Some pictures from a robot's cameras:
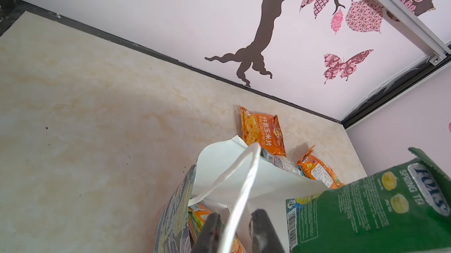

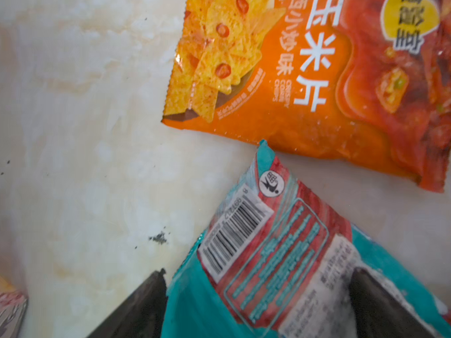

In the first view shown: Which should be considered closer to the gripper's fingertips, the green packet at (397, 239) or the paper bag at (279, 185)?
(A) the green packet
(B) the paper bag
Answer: A
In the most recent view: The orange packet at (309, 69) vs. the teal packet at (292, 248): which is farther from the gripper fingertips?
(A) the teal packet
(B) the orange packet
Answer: B
